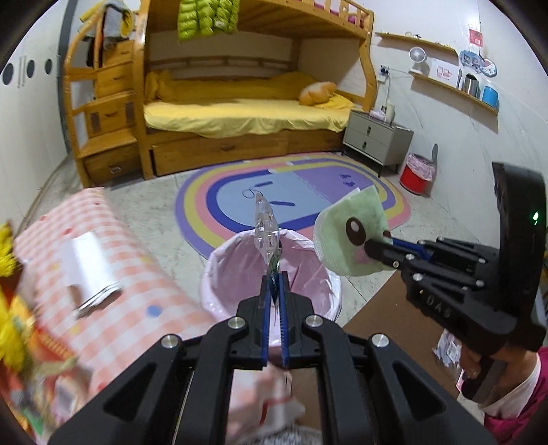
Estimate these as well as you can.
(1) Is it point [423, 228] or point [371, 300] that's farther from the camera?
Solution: point [423, 228]
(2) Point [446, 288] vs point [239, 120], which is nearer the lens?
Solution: point [446, 288]
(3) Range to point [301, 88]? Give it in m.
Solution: 2.081
